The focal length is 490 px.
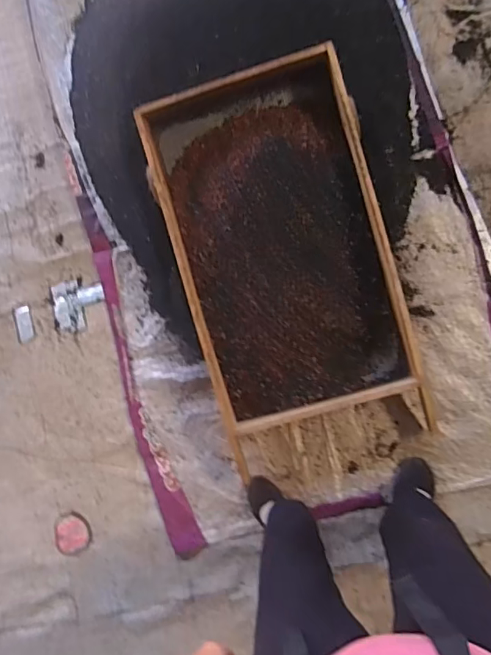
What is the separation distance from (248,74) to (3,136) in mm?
826

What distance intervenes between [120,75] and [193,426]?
1.018 metres

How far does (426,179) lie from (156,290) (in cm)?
78.9

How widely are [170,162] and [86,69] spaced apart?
0.474 metres

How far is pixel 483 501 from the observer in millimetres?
1174

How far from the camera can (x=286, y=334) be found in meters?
1.231

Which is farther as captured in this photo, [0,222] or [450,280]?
[0,222]

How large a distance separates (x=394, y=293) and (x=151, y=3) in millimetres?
1048

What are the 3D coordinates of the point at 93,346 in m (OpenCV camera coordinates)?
(-0.435, 0.053, 1.393)

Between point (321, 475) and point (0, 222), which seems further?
point (0, 222)

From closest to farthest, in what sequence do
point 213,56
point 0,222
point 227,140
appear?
point 227,140, point 213,56, point 0,222

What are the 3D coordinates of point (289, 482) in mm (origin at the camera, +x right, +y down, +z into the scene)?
(114, 403, 1271)

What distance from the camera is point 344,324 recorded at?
123.0 centimetres

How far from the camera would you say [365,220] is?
3.896ft

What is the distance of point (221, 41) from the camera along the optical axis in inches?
51.40

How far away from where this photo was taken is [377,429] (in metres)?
1.241

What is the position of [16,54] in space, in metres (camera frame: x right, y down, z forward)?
(-0.697, -0.830, 1.481)

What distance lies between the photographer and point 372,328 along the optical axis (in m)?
1.234

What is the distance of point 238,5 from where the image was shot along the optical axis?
127.5 cm

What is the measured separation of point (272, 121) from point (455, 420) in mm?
872

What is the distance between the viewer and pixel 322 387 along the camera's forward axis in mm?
1241

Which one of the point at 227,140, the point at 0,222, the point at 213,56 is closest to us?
the point at 227,140
